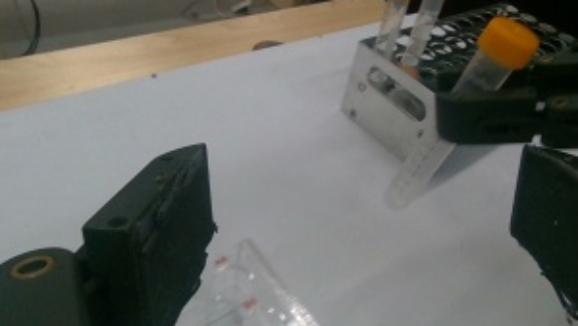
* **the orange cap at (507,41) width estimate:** 2.1 centimetres
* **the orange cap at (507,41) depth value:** 15.7 centimetres
